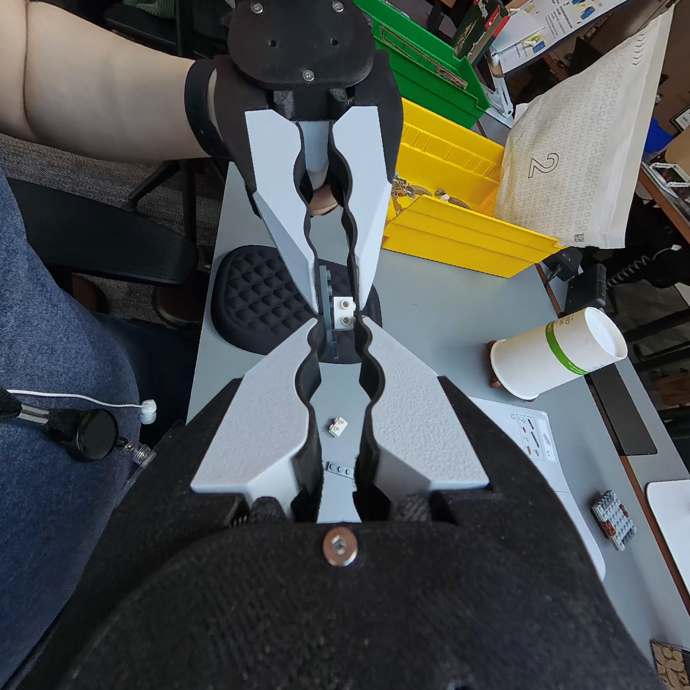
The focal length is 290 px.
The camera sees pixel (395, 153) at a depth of fifteen centimetres.
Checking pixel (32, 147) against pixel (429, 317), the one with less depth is pixel (429, 317).
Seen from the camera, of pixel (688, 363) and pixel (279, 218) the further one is pixel (688, 363).
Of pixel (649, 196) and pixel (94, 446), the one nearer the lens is pixel (94, 446).
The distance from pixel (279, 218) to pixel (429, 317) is thirty centimetres.
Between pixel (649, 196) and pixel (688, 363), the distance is one hundred fifty-four centimetres.
